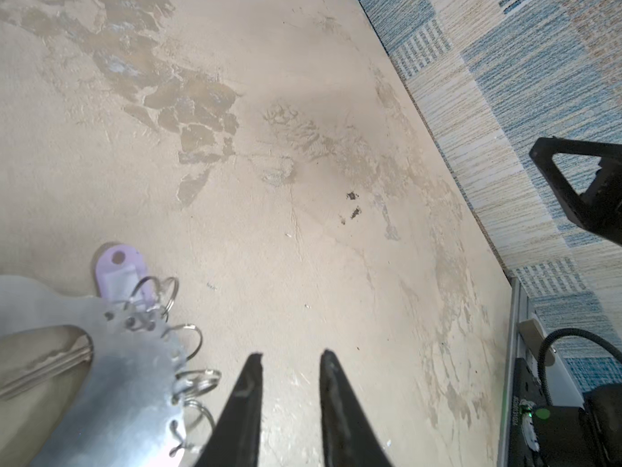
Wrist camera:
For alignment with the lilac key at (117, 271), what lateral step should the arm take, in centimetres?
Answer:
9.0 cm to the left, more or less.
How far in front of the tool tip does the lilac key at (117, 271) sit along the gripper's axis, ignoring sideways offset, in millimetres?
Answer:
59 mm from the fingertips.
